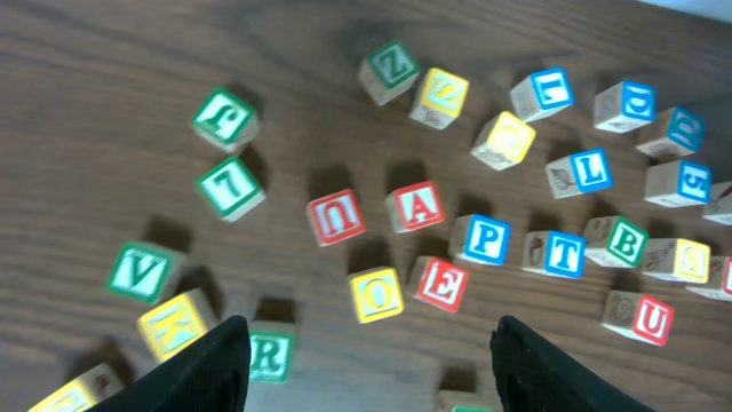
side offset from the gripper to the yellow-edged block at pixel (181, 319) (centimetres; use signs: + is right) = -11.1
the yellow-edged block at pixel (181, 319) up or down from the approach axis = down
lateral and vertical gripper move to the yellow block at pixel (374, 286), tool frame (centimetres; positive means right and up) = (0.4, -8.1)
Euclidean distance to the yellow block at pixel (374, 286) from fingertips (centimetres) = 14.8
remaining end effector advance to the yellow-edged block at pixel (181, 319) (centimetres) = 9.7
